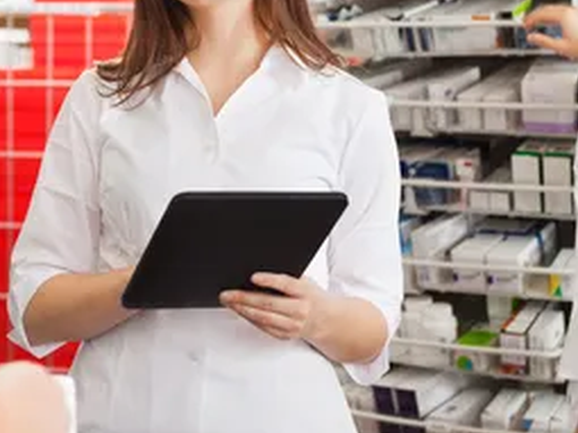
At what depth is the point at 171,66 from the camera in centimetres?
219

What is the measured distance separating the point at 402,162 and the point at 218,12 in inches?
31.4

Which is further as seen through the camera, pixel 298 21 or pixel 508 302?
pixel 508 302

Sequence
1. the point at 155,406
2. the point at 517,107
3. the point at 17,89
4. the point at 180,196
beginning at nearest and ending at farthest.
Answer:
the point at 180,196 < the point at 155,406 < the point at 517,107 < the point at 17,89

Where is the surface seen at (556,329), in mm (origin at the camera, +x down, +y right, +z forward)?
(218, 515, 2812)

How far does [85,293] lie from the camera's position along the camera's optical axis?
2.07 metres

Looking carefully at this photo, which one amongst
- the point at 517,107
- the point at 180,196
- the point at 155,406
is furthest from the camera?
the point at 517,107

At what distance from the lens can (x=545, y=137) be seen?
2.96 meters

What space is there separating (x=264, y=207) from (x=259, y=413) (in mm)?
411

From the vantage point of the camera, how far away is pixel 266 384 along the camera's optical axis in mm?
2073

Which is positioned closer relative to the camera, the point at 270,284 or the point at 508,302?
the point at 270,284

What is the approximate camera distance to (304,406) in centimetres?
210

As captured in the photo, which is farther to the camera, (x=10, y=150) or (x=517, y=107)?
(x=10, y=150)

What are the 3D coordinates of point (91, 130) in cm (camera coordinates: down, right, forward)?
(-13, -31, 221)

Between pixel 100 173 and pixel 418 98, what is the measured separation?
90 centimetres

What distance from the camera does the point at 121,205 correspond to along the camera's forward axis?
7.08 feet

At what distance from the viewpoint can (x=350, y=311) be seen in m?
2.08

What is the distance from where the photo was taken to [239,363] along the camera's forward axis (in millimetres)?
2071

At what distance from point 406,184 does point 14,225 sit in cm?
226

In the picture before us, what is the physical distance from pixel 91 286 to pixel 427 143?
1.20 metres

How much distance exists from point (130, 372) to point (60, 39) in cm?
293

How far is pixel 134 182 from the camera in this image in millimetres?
2135

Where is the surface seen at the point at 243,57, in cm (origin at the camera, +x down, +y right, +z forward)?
(-25, -7, 222)
